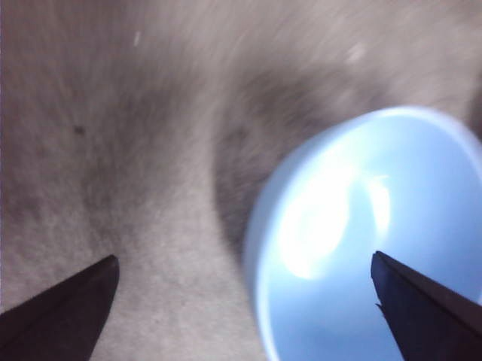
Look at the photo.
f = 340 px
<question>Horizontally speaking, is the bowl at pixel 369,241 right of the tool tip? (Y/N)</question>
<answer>Y</answer>
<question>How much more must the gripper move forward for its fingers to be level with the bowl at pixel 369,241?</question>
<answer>3 in</answer>
